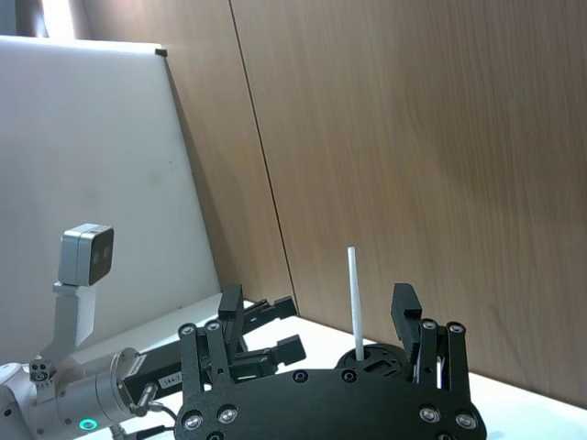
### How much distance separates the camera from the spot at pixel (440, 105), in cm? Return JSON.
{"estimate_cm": 39.7}

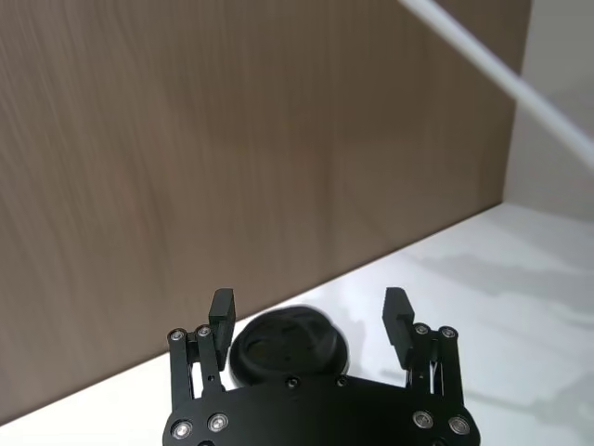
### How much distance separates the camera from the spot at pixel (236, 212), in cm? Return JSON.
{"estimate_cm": 39.8}

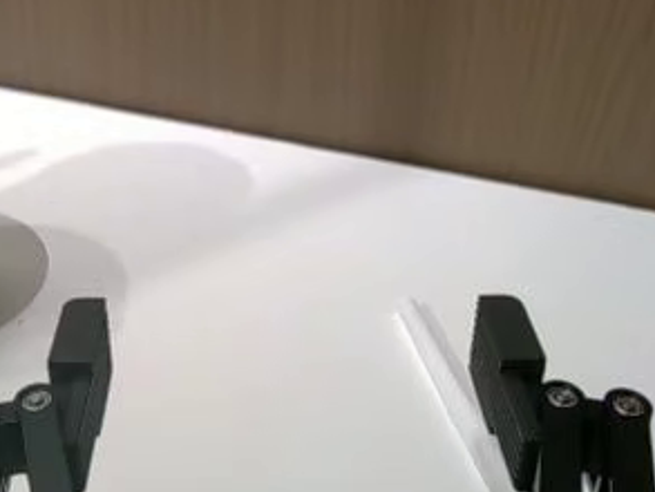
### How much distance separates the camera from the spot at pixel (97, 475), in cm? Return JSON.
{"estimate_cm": 29.4}

